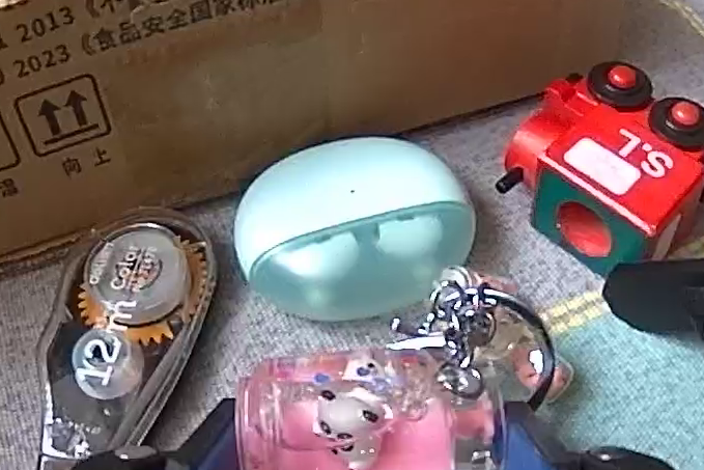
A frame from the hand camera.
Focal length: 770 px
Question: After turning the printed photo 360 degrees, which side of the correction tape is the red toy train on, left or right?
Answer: right

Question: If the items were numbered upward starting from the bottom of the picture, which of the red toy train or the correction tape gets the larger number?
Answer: the red toy train

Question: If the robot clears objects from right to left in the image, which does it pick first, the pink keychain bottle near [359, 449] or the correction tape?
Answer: the pink keychain bottle

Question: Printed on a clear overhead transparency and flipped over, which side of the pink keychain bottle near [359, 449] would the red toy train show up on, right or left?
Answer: left

